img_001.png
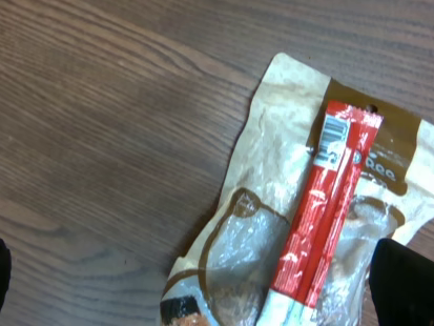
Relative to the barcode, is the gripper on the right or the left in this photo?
Left
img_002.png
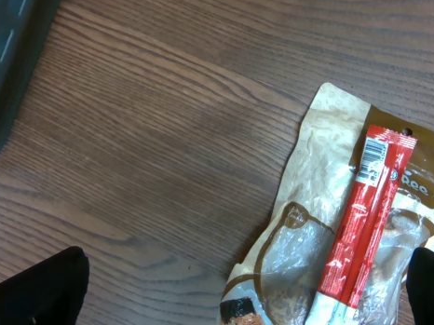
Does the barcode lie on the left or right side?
Right
